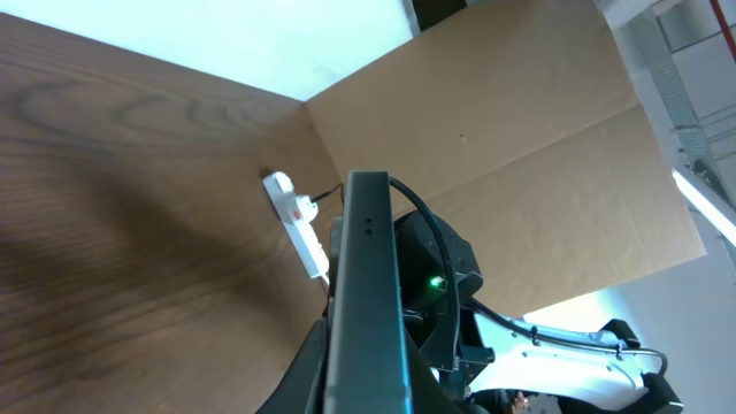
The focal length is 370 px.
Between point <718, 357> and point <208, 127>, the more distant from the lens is point <718, 357>.
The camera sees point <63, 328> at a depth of 29.5 centimetres.
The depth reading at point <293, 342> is 56.7 centimetres.
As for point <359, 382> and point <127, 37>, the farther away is point <127, 37>.
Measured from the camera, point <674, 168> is 306.4 centimetres away.
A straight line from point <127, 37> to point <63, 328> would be 37.3 centimetres long.
